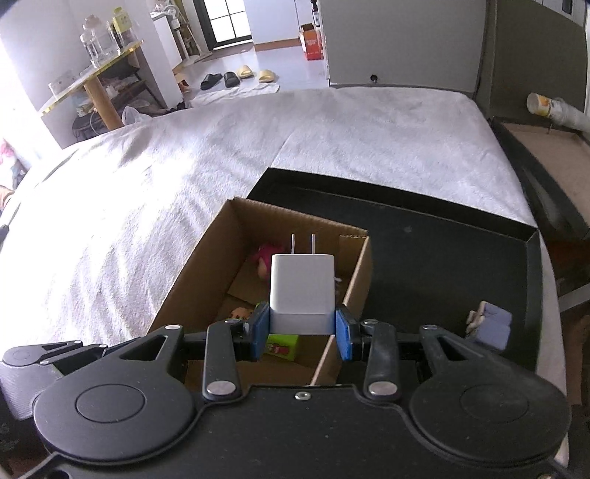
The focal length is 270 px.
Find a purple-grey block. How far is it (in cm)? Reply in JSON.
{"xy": [493, 324], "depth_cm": 20.7}
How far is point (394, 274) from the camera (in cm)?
29.3
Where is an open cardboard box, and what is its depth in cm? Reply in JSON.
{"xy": [207, 258], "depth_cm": 24.8}
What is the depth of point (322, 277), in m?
0.13
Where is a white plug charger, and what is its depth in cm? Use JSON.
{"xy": [301, 291], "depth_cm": 12.5}
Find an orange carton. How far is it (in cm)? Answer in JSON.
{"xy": [311, 40], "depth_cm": 161.4}
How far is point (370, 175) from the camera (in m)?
0.39
